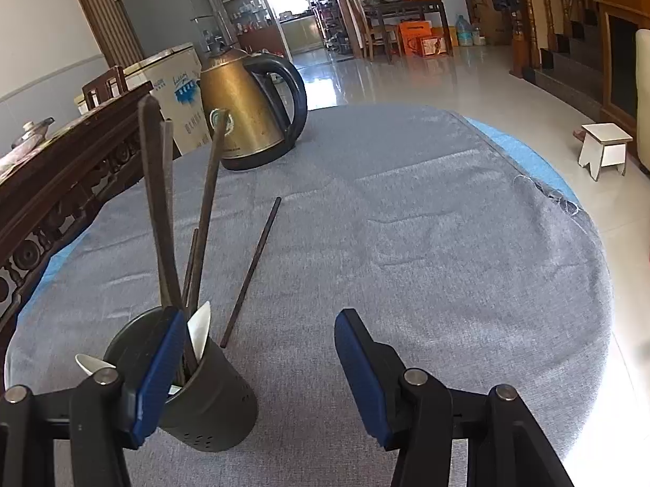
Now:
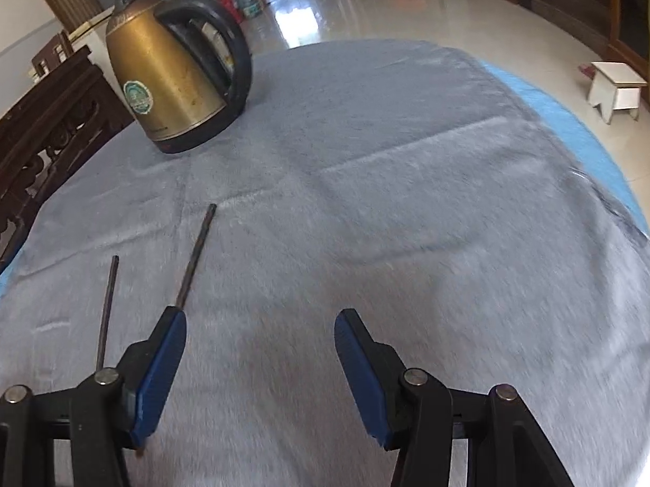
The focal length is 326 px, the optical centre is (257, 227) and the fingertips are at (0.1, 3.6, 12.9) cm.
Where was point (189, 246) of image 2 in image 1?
[262, 221]
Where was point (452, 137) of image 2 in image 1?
[440, 161]
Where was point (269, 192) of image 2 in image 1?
[320, 191]
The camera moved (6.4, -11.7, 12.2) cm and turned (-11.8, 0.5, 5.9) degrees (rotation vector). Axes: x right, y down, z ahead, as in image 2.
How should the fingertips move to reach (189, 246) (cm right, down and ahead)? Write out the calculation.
In image 1: (262, 221)
Lens distortion: small
Without the rotation = (262, 221) rotated by (11.8, -0.5, -5.9) degrees = (255, 152)
Shift in y = 152 - 246 = -94 px
Pixels from centre = 152 - 227 = -75 px
Depth = (focal length × move down - pixels from centre × move ahead) / shift = (326 × (-11.7) - (-75) × 12.2) / (-94) = (-3814.2 - (-915)) / (-94) = -2899.2 / (-94) = 30.8 cm
Right of the camera ≈ -6.6 cm
Down from the camera ≈ 1.8 cm
From the fingertips = (right, down, depth) - fingertips = (-6.6, 1.8, 30.8) - (0.1, 3.6, 12.9) = (-6.7, -1.8, 17.9) cm
Is that point where the fingertips would close? no
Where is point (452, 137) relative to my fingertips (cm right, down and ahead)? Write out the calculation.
In image 1: (440, 161)
Lens distortion: large, but it has little effect on this depth
Without the rotation = (440, 161) rotated by (11.8, -0.5, -5.9) degrees = (438, 67)
Shift in y = 67 - 137 = -70 px
Pixels from centre = 67 - 227 = -160 px
Depth = (focal length × move down - pixels from centre × move ahead) / shift = (326 × (-11.7) - (-160) × 12.2) / (-70) = (-3814.2 - (-1952)) / (-70) = -1862.2 / (-70) = 26.6 cm
Right of the camera ≈ 18.9 cm
Down from the camera ≈ -8.8 cm
From the fingertips = (right, down, depth) - fingertips = (18.9, -8.8, 26.6) - (0.1, 3.6, 12.9) = (18.8, -12.4, 13.7) cm
Is that point where the fingertips would close? no
